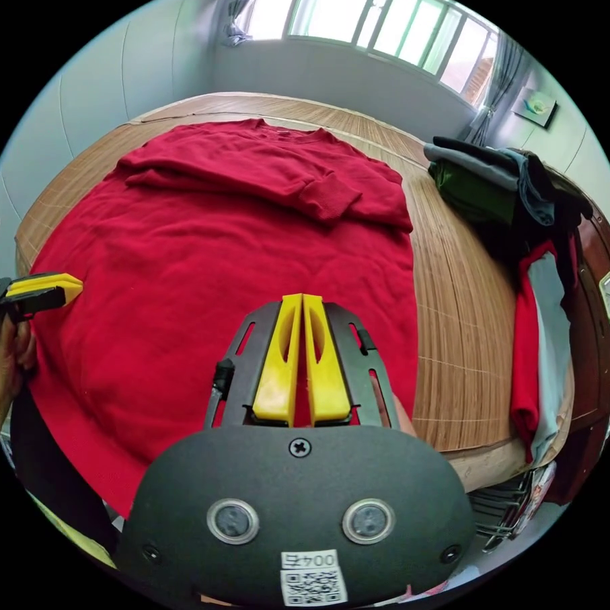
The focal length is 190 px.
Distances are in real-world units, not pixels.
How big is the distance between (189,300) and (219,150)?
36.6 centimetres

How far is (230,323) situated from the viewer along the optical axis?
0.602 ft

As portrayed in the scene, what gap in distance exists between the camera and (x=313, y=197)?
0.266m

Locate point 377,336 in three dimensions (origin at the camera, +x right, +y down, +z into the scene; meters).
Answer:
(0.085, 0.037, 0.209)

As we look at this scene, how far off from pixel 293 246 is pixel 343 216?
0.118 meters

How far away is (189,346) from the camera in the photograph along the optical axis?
164 millimetres

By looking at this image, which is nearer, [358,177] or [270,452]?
[270,452]

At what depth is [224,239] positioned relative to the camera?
0.224 meters

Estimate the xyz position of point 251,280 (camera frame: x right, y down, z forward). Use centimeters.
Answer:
(-6.1, -2.9, 20.9)

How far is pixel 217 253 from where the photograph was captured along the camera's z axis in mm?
213

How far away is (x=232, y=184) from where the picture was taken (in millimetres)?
247

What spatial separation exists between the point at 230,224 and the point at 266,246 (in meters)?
0.066

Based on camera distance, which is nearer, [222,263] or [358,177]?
[222,263]

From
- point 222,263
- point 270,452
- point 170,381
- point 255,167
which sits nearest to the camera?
point 270,452

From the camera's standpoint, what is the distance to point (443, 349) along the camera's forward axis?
22.6cm

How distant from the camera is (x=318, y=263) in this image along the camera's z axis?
0.238 metres

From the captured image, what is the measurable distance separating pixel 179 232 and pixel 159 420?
231 millimetres

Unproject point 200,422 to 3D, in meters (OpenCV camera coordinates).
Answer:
(-0.096, 0.107, 0.136)

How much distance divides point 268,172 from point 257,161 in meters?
0.062

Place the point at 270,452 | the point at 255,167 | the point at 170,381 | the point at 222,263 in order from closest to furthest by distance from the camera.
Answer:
the point at 270,452 < the point at 170,381 < the point at 222,263 < the point at 255,167

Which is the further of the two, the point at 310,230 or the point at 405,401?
the point at 310,230

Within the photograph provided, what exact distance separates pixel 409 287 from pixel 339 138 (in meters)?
0.631

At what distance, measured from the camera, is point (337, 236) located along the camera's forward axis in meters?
0.268
